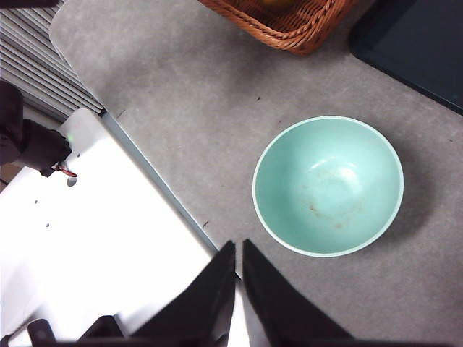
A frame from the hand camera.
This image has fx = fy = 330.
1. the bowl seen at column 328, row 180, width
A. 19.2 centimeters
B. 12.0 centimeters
B. 12.0 centimeters
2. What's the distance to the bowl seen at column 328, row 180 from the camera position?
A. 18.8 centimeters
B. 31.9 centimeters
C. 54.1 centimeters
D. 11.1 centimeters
B. 31.9 centimeters
